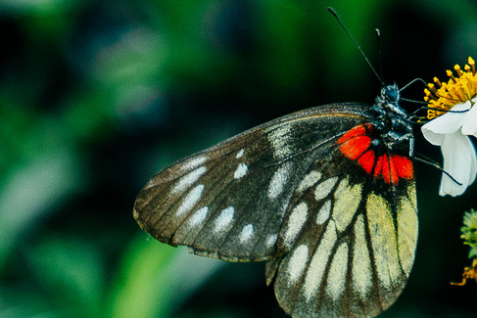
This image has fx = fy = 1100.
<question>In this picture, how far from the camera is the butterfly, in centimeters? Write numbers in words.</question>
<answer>nineteen centimetres</answer>
